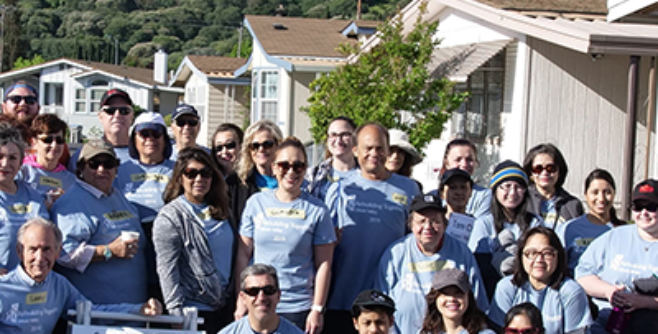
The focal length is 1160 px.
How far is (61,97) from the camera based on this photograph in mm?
59628

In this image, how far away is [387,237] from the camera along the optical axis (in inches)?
280

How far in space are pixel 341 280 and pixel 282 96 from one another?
25881 mm

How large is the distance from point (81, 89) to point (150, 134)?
5139 centimetres

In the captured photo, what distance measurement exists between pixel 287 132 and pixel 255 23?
4.09 meters

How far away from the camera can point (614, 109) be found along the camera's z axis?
17.7 m

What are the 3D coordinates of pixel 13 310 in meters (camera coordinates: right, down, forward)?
(-1.69, 0.77, 6.09)

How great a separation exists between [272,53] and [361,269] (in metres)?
25.5

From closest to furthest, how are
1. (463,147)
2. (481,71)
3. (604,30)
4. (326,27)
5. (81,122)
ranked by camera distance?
(463,147), (604,30), (481,71), (326,27), (81,122)

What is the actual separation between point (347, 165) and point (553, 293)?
215cm

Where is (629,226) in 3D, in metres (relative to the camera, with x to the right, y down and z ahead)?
(1.70, 0.34, 6.69)

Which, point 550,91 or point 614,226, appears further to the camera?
point 550,91

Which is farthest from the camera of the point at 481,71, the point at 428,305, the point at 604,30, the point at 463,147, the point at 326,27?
the point at 326,27

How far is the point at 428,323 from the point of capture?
20.7 ft

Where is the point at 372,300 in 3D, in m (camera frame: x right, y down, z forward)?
(0.22, 0.69, 5.98)

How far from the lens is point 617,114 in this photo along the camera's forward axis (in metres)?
17.7

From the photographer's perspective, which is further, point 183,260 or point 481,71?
point 481,71

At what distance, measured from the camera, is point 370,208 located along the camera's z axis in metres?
7.12

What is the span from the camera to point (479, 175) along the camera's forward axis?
2010cm

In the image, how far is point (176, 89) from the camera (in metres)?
56.0

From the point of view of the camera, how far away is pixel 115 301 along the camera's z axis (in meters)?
6.63

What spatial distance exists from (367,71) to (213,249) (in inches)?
553

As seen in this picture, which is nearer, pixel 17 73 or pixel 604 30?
pixel 604 30
